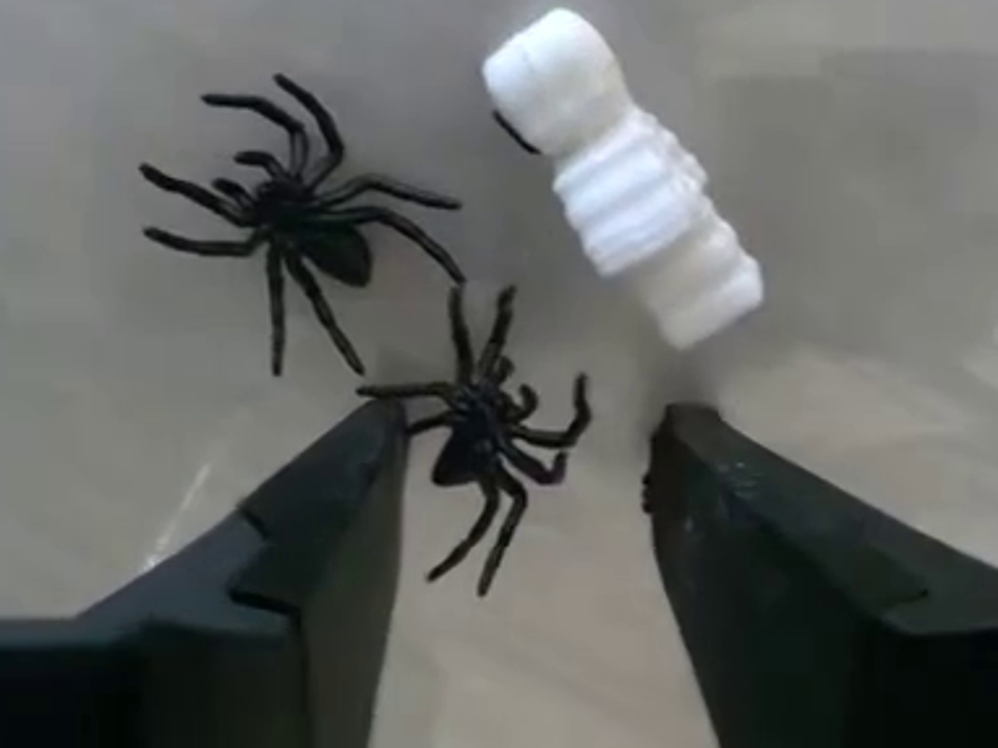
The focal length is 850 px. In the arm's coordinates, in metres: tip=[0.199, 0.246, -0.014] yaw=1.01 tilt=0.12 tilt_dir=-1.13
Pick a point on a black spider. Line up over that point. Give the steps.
Black spider: at (489, 435)
Where the gripper would land: (546, 445)
Error right in the image ≈ -0.007 m
Error up in the image ≈ 0.009 m
Image right, in the arm's axes = (cos(yaw), sin(yaw)) = (cos(1.01), sin(1.01)) = (0.532, 0.847)
Image up, in the arm's axes = (-sin(yaw), cos(yaw)) = (-0.847, 0.532)
Move = error right × image right + error up × image up = -0.007 × (0.532, 0.847) + 0.009 × (-0.847, 0.532) = (-0.011, -0.001) m
Goal = tip + move = (0.199, 0.246) + (-0.011, -0.001) = (0.188, 0.245) m
Distance to move = √((-0.011)² + (-0.001)²) = 0.011 m
Lined up before the move (within 0.02 m)? 0.011 < 0.02, so yes
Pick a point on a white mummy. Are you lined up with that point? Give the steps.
White mummy: at (620, 176)
Where the gripper would land: (546, 445)
Error right in the image ≈ 0.006 m
Error up in the image ≈ 0.040 m
Image right, in the arm's axes = (cos(yaw), sin(yaw)) = (cos(1.01), sin(1.01)) = (0.532, 0.847)
Image up, in the arm's axes = (-sin(yaw), cos(yaw)) = (-0.847, 0.532)
Move = error right × image right + error up × image up = 0.006 × (0.532, 0.847) + 0.040 × (-0.847, 0.532) = (-0.031, 0.026) m
Goal = tip + move = (0.199, 0.246) + (-0.031, 0.026) = (0.168, 0.272) m
Distance to move = √((-0.031)² + 0.026²) = 0.040 m
Lined up (within 0.02 m)? 0.040 ≥ 0.02, so no
